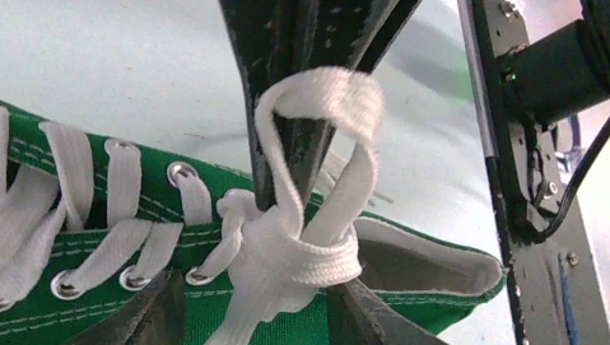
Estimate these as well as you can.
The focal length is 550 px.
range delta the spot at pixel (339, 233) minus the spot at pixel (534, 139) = -30.2 centimeters
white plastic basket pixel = not visible
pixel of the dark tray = not found
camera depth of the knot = 13.7 centimeters
